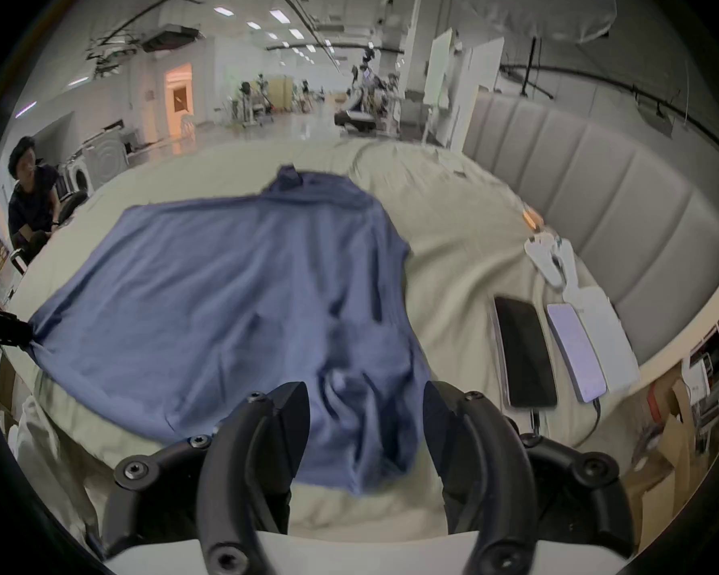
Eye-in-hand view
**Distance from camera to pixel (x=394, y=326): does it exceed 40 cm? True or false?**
false

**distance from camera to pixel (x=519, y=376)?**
around 19.8 cm

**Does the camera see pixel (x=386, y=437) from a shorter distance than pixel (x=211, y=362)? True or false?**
true

